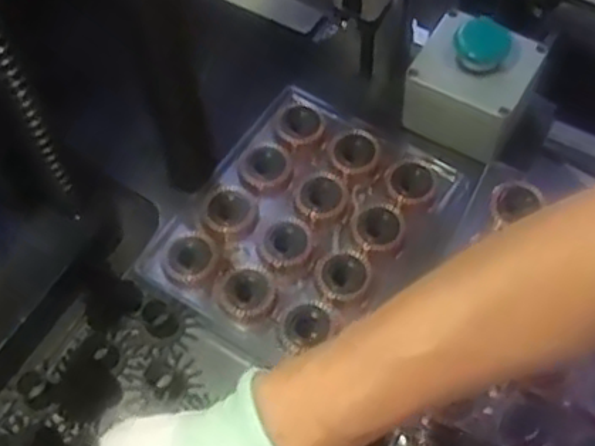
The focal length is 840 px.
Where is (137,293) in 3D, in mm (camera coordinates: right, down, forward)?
(-106, 47, 561)

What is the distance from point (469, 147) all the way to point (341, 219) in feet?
0.35

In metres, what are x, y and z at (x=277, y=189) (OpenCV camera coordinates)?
(-0.013, -0.023, 0.587)

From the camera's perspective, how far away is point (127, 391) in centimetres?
53.1

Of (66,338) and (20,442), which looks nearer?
(20,442)

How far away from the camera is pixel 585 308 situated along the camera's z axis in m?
0.34

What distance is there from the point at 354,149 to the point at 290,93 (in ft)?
0.23

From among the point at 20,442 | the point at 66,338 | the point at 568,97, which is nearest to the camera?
the point at 20,442

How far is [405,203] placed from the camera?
1.868 ft

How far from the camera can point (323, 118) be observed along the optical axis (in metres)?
0.61

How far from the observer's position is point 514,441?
498 mm

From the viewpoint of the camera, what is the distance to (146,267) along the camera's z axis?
562 millimetres

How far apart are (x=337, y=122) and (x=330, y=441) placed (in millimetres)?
300

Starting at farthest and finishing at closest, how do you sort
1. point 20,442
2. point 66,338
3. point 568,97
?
point 568,97 > point 66,338 > point 20,442

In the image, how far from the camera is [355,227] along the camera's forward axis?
559 mm

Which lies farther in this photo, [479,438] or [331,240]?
[331,240]

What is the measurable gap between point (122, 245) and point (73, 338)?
0.256 feet

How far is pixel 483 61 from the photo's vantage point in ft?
1.87

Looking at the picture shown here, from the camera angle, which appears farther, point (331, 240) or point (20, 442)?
point (331, 240)

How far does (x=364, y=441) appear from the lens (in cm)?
36.6

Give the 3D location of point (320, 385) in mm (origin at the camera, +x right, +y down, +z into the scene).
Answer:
(10, 72, 370)

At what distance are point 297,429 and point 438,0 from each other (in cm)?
45.1

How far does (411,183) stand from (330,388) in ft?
0.79
